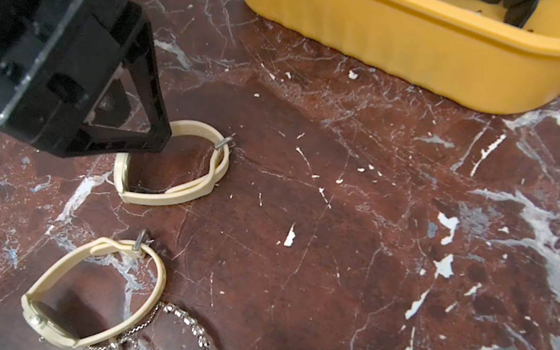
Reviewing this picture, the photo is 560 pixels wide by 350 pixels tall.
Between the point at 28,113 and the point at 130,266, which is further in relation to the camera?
the point at 130,266

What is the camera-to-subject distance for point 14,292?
0.658 ft

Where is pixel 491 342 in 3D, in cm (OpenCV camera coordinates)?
(10.4, 7.9, 18.5)

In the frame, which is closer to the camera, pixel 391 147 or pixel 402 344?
pixel 402 344

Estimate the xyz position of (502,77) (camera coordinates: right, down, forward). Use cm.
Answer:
(11.0, -4.4, 20.1)

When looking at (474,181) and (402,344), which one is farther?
(474,181)

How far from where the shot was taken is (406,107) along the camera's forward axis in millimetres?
243

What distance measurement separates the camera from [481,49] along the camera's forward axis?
19.3 cm

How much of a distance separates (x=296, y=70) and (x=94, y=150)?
151 millimetres

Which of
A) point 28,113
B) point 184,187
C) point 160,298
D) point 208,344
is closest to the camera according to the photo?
point 28,113

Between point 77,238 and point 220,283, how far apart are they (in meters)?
0.10

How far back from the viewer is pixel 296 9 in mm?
245

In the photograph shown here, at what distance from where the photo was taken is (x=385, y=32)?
0.22 m

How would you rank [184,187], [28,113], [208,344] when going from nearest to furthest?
1. [28,113]
2. [208,344]
3. [184,187]

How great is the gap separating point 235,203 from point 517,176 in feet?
0.53

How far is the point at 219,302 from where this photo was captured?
0.20 m

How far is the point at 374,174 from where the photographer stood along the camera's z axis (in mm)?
225

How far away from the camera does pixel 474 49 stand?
195 mm

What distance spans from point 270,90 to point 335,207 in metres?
0.09

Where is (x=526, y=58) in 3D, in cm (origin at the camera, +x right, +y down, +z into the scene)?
(11.2, -4.8, 18.6)

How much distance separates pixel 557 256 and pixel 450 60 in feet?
0.36

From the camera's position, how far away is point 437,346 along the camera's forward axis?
0.605 feet

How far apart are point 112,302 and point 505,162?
24.2 cm
